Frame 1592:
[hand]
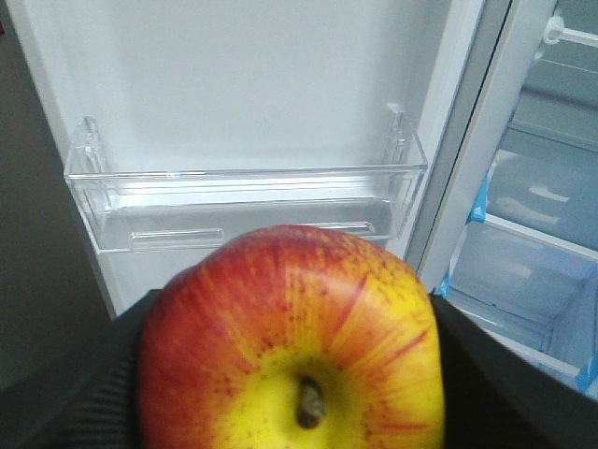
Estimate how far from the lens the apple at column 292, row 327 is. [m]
0.084m

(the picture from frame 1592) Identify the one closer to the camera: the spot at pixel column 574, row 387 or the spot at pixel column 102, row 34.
the spot at pixel column 102, row 34

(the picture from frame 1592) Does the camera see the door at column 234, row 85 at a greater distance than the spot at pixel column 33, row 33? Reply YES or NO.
YES

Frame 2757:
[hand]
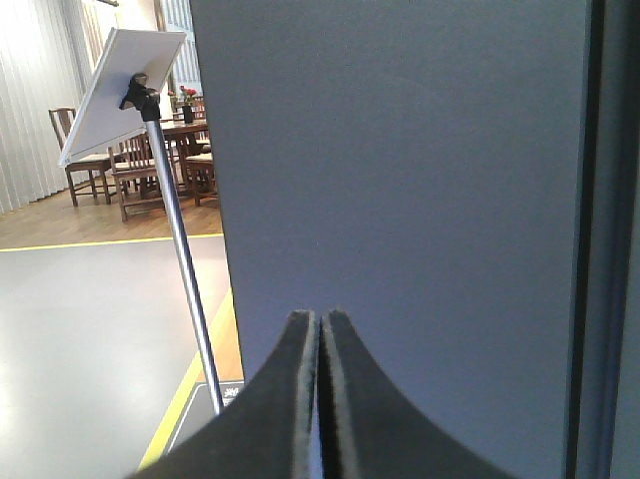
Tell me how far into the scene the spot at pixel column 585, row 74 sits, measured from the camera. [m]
0.474m

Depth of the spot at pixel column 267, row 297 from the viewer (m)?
0.556m

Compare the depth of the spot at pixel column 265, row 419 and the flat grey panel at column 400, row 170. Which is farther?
the flat grey panel at column 400, row 170

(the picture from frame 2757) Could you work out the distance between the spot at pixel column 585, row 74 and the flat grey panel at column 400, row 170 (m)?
0.193m

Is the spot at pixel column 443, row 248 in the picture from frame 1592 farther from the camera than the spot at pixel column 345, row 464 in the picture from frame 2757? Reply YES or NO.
YES

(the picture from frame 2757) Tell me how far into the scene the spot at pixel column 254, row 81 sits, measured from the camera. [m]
0.497m

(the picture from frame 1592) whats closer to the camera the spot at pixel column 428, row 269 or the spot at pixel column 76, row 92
the spot at pixel column 76, row 92

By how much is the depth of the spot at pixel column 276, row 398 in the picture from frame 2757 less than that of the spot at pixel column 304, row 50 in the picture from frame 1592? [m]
0.303m

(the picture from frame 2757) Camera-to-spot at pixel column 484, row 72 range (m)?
0.491m

